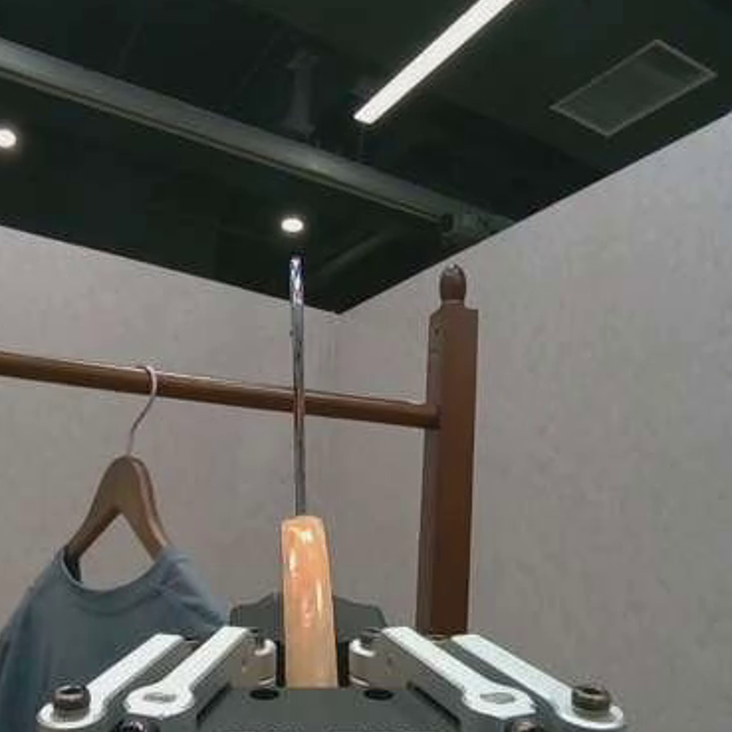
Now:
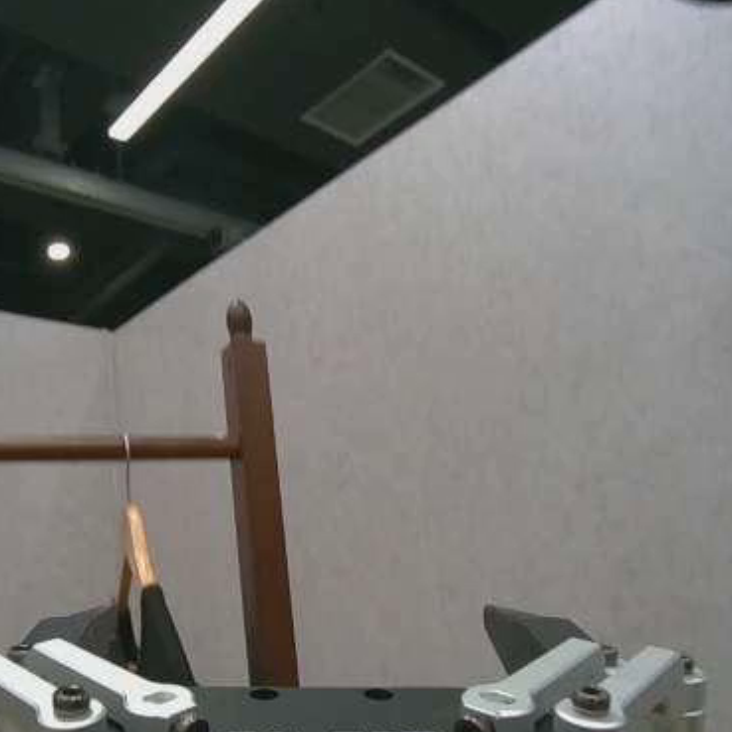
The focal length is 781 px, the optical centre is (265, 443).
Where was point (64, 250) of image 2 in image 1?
[298, 224]
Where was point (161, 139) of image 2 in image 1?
[405, 124]
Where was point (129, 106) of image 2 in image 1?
[379, 91]
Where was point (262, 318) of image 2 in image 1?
[485, 320]
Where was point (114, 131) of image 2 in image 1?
[360, 115]
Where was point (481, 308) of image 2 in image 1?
[708, 337]
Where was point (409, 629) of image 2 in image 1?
[589, 635]
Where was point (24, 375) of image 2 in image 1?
[256, 348]
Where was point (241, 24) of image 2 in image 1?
[500, 15]
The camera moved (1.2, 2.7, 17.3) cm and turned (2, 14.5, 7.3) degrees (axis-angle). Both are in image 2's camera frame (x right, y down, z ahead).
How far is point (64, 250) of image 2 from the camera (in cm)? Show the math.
Match in image 1: (298, 224)
Lens distortion: small
Corrected for the turn = (298, 224) rotated by (-2, -14.5, -7.3) degrees = (72, 258)
Shift in x = 72 - 64 = 8 px, too small to triangulate
Depth by eye ~ 568.6 cm
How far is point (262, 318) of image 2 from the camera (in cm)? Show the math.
Match in image 1: (485, 320)
Lens distortion: small
Corrected for the turn = (485, 320) rotated by (-2, -14.5, -7.3) degrees = (267, 338)
Shift in y = 338 - 318 = 20 px
Pixels from centre = 338 - 443 = -105 px
Depth = (focal length * move down - pixels from centre * move ahead) / shift = (781 * 2.7 - (-105) * 17.3) / 20 = (2108.7 - (-1816.5)) / 20 = 3925.2 / 20 = 196.3 cm
